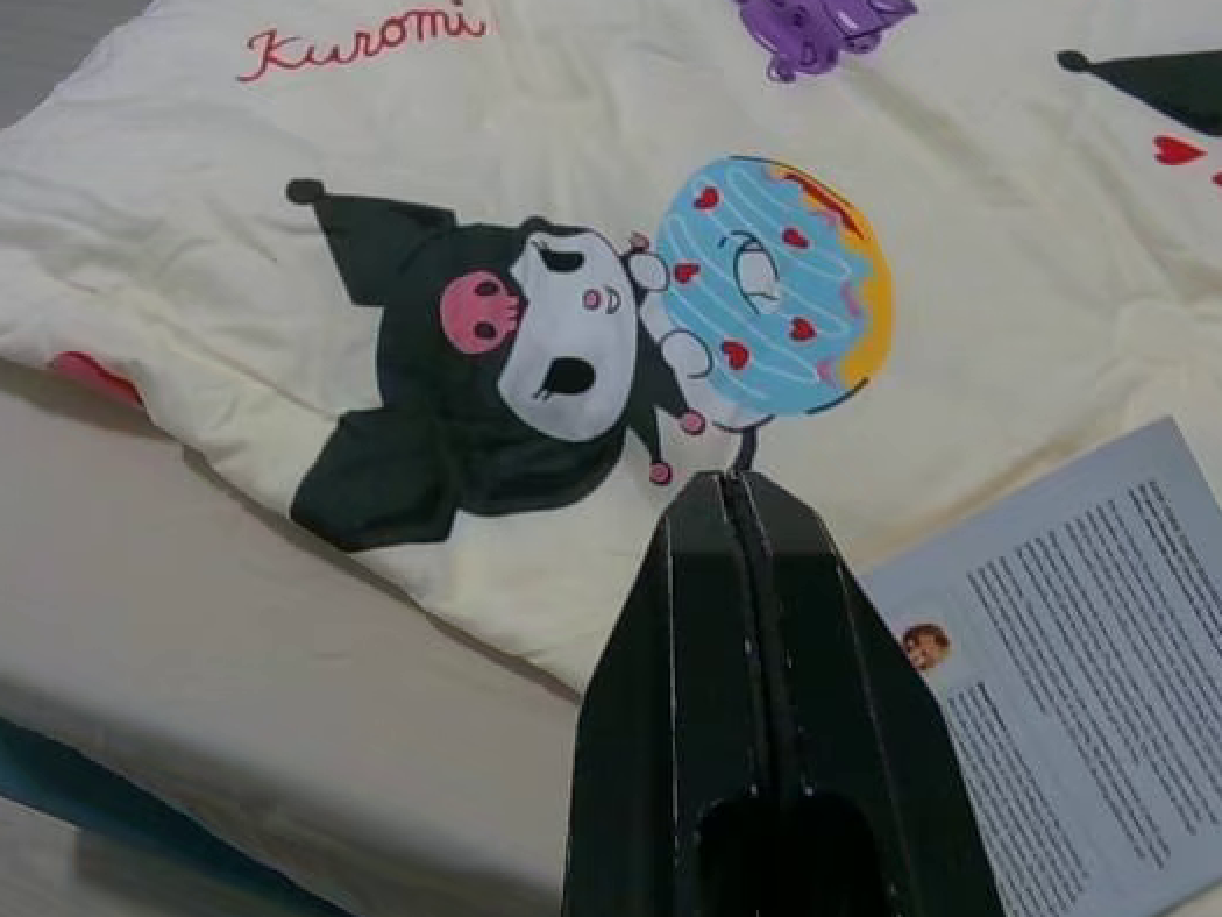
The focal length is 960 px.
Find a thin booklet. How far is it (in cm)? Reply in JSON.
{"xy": [1151, 680], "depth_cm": 32.2}
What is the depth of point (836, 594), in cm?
8.3
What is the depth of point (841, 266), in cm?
43.8
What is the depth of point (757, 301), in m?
0.427
